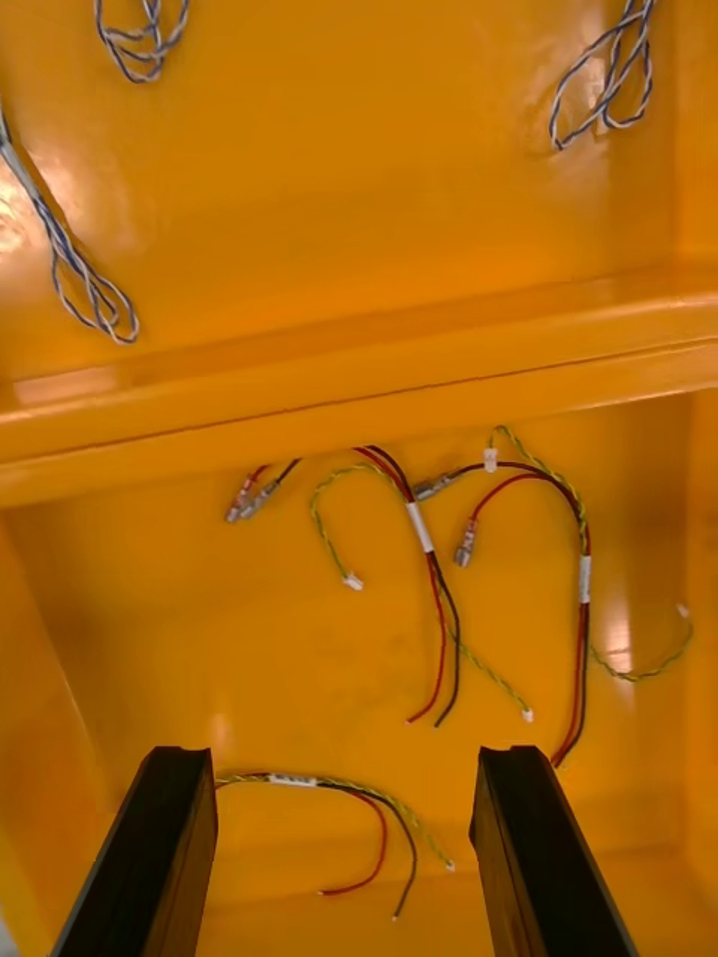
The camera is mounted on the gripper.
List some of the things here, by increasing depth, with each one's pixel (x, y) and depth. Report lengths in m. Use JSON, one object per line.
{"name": "blue white twisted cable", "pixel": [141, 54], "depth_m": 0.200}
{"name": "yellow plastic bin", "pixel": [332, 228], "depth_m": 0.222}
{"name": "blue white twisted cable", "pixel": [112, 313], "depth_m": 0.229}
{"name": "red black wire harness", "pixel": [246, 504], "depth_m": 0.247}
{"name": "red black wire harness", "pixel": [527, 471], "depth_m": 0.253}
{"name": "red black wire harness", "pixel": [379, 800], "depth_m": 0.307}

